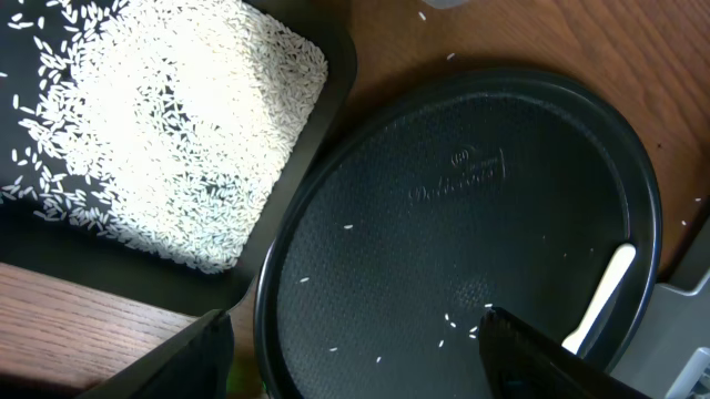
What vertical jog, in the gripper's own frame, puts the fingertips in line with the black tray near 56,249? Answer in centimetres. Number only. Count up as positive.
-4.2
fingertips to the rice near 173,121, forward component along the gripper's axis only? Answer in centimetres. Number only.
14.0
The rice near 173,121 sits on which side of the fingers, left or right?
left
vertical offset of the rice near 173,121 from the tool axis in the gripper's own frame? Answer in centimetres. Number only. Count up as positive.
2.1
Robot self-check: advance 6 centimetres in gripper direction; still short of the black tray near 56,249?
Yes.
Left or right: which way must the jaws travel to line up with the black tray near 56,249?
left
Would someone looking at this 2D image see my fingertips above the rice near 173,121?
No.
